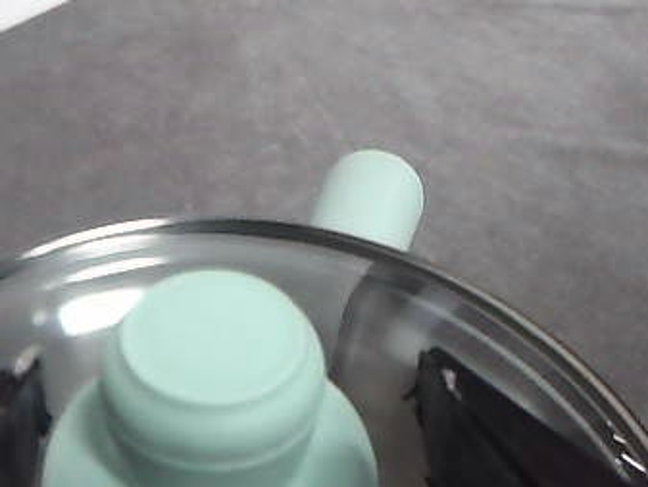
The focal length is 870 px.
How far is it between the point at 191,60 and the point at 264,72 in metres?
0.051

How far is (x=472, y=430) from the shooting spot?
0.101m

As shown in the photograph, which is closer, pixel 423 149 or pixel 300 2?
pixel 423 149

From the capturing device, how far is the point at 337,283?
0.187 meters

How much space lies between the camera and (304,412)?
120 millimetres

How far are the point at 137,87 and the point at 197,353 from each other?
45.0 cm

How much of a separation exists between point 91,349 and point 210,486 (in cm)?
7.6

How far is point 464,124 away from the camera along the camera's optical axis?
0.537 m

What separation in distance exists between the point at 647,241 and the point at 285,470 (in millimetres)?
377

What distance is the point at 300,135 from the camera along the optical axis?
0.514 m

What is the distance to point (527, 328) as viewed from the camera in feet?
0.576

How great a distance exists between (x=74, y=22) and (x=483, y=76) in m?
0.292

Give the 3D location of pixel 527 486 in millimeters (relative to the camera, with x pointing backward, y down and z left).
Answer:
(-89, 23, -19)

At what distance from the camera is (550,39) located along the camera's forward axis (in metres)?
0.639

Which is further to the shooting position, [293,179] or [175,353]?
[293,179]

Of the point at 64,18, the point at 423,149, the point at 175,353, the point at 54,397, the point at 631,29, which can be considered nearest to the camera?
the point at 175,353

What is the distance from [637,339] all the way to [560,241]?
0.225 feet

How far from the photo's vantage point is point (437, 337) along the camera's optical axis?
0.572ft

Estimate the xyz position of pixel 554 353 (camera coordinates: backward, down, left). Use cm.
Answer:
(-17.0, 2.0, -4.2)

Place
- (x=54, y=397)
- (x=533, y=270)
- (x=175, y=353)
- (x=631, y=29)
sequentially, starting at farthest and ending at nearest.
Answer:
(x=631, y=29), (x=533, y=270), (x=54, y=397), (x=175, y=353)

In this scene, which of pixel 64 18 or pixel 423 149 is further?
pixel 64 18

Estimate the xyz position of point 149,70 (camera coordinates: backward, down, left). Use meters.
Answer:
(-0.562, -0.114, 0.115)

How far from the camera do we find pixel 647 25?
0.664 m
